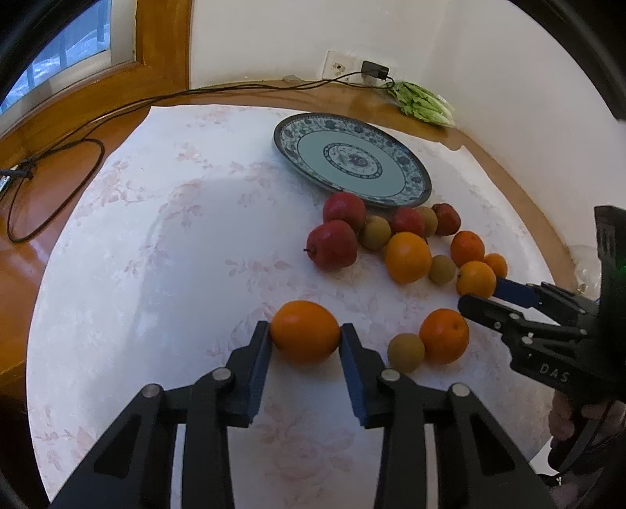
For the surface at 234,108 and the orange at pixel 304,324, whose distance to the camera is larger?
The surface at 234,108.

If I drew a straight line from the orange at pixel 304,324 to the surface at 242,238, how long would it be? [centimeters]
About 8.2 cm.

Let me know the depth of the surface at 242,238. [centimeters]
About 16.0 cm.

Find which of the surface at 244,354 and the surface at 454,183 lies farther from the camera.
The surface at 454,183.

